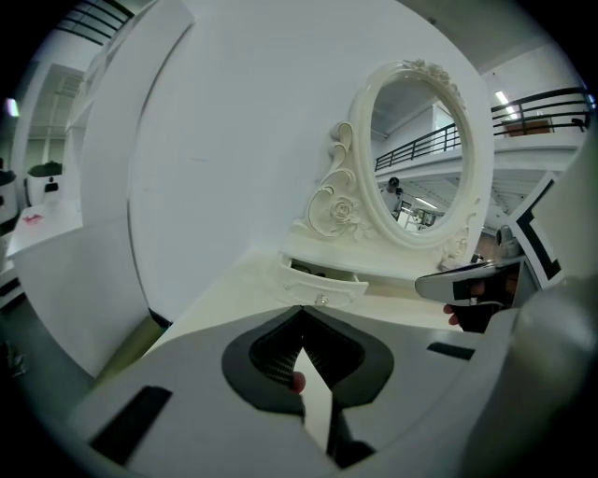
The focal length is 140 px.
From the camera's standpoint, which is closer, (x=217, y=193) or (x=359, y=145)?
(x=359, y=145)

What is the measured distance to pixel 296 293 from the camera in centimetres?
24.0

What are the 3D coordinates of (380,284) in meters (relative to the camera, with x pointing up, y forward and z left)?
(-0.148, 0.405, -0.258)

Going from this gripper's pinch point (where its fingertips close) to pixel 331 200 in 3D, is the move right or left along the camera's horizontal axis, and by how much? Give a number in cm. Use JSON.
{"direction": "right", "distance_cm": 7.3}

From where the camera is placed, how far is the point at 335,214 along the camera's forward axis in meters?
0.350

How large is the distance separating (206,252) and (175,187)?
0.266 m

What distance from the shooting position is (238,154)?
365 mm

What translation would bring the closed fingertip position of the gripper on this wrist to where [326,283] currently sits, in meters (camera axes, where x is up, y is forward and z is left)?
(-0.024, 0.122, -0.037)

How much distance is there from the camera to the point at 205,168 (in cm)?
37.6

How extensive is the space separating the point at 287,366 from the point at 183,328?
6.85 inches

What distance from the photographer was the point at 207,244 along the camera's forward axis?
44.3cm

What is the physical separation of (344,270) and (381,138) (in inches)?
301.16

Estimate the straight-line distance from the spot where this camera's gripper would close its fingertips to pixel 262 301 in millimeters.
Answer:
173

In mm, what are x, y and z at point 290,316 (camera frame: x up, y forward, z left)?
(-54, 89, 7)

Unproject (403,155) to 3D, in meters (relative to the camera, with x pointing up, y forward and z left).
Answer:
(3.213, 4.282, -3.982)

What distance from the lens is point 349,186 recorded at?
344 millimetres

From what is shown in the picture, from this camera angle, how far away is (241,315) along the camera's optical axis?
0.672ft

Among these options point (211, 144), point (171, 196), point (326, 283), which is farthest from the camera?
point (171, 196)

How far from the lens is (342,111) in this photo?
312 millimetres

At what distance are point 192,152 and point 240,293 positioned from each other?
47.7cm

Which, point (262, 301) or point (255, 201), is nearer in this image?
point (262, 301)

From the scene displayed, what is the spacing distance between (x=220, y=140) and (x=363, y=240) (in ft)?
1.750

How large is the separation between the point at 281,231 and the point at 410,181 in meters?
5.878

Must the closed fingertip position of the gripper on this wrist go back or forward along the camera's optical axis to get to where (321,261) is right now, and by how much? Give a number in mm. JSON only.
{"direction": "forward", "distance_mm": 156}

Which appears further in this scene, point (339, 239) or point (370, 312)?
point (339, 239)

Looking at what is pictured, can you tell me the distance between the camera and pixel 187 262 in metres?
0.470

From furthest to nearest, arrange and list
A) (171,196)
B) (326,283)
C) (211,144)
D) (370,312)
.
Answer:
1. (171,196)
2. (211,144)
3. (370,312)
4. (326,283)
